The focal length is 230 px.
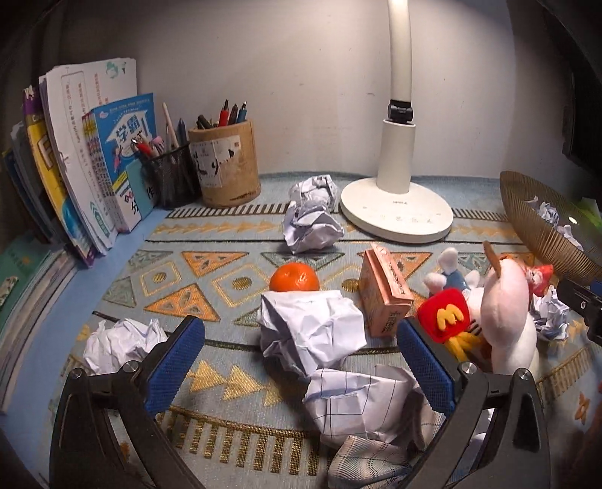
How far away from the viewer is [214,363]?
14.9 cm

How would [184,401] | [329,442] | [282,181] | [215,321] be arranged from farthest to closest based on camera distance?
[282,181], [215,321], [184,401], [329,442]

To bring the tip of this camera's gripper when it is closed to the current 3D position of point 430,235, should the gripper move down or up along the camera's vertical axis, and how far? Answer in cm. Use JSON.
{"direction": "up", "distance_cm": 5.3}

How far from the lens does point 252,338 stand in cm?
16.6

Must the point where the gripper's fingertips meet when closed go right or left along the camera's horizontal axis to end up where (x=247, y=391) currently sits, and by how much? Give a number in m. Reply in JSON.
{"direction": "left", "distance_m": 0.034}

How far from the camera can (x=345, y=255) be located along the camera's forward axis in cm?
23.6

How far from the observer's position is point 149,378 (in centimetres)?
5.9

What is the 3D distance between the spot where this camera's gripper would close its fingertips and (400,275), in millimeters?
77

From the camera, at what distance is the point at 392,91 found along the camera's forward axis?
0.229 m

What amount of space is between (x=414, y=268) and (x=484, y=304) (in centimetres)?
12.9

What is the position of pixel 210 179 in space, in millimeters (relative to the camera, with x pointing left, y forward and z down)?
(126, 303, -103)

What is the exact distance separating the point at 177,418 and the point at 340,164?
0.399 meters

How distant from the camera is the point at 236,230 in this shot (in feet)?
0.934

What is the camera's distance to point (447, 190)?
1.137 feet

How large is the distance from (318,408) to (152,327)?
12.1cm

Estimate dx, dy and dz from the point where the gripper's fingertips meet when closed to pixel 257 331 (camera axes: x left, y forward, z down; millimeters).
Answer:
(32, 41, 27)

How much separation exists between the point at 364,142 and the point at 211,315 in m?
0.335

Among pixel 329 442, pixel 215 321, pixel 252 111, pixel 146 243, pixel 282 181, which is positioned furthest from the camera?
pixel 282 181

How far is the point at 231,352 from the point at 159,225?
9.94 inches

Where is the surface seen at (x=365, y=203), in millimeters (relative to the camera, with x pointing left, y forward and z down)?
(-86, 283, -61)

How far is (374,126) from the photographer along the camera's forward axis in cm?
32.0

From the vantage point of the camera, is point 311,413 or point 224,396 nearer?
point 311,413

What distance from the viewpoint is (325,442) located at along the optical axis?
0.089 metres

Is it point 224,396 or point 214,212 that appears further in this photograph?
point 214,212

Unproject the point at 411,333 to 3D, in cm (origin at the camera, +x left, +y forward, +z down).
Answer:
(-5.2, 9.2, 3.8)

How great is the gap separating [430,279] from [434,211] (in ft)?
0.509

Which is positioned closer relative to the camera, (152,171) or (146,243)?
(146,243)
